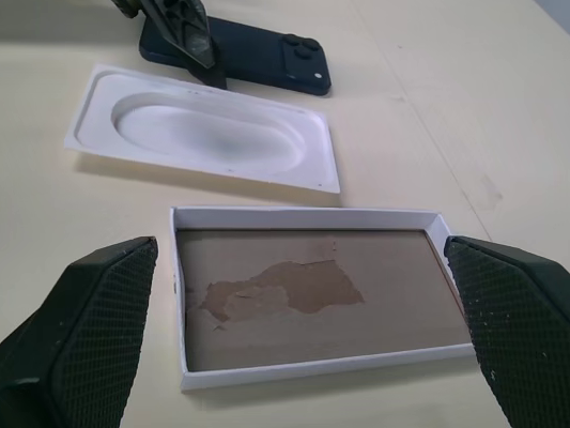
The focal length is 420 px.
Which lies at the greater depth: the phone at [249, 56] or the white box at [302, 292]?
The phone, I'd say.

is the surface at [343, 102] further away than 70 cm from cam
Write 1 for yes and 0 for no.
0

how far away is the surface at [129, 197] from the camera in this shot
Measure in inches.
Approximately 9.4 in.

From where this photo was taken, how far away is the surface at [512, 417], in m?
About 0.076 m from the camera.

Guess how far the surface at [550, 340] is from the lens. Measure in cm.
The depth is 6.7 cm.

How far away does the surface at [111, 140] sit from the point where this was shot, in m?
Approximately 0.254 m.

